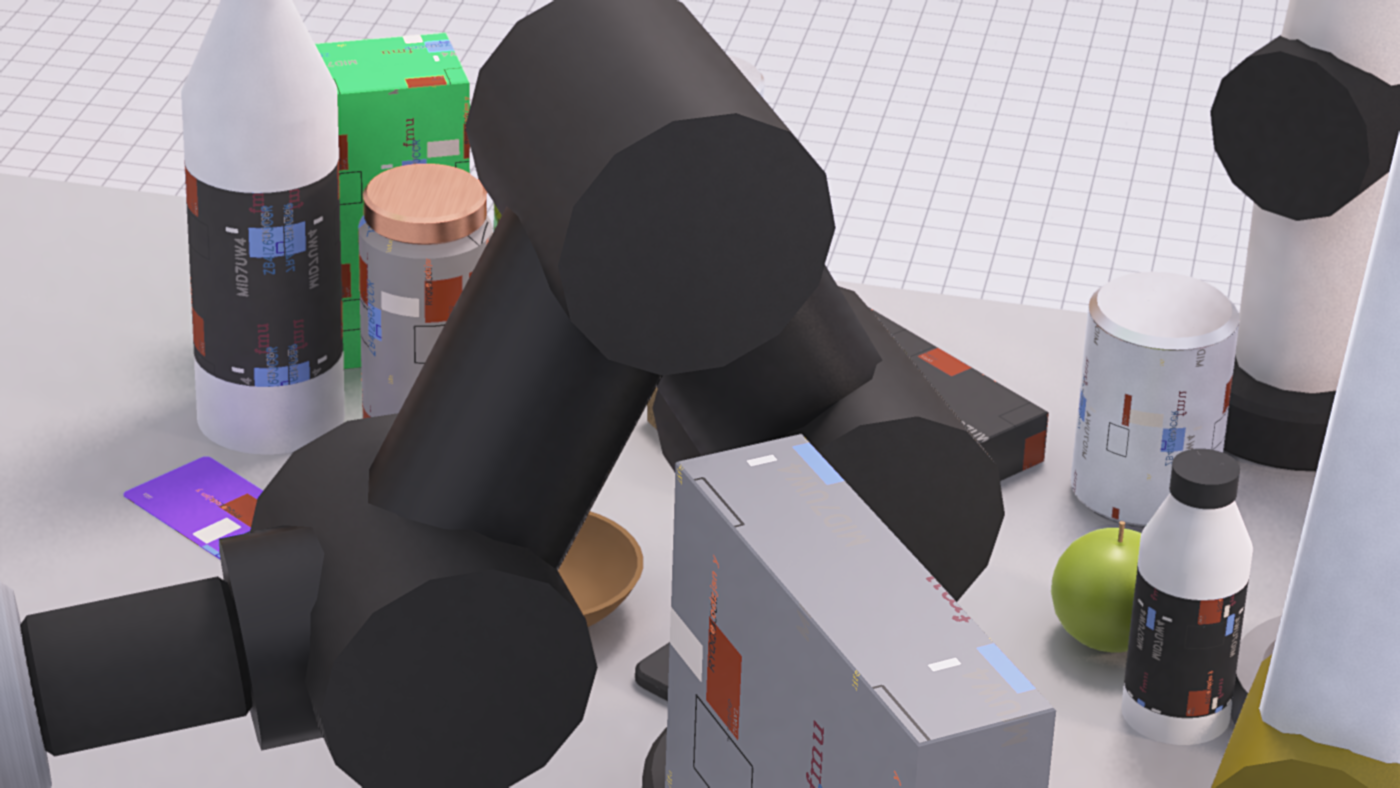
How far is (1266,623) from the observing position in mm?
1638

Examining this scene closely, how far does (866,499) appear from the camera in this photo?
1.370 meters

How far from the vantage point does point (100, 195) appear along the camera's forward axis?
201.7cm

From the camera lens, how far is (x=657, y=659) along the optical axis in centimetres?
162.6

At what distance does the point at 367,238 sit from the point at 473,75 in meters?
2.232

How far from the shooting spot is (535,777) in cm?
155.9

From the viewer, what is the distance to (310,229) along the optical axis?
172.8cm

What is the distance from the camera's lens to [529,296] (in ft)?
4.275

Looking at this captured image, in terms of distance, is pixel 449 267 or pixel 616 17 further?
pixel 449 267

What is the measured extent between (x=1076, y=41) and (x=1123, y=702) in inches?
98.71

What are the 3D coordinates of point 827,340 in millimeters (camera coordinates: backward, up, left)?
(-1358, 21, -49)

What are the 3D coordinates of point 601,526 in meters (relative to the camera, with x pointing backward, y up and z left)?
(-1.690, -0.064, 0.047)

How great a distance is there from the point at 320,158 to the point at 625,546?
0.243 meters

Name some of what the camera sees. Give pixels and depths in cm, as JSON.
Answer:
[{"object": "card", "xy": [200, 502], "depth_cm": 174.2}, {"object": "bottle", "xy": [1189, 605], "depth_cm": 155.6}]

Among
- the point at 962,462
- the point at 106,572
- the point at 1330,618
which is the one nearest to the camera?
the point at 1330,618

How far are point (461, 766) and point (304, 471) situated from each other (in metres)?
0.132

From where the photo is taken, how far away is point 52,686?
1.310 meters

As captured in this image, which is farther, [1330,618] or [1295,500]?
[1295,500]
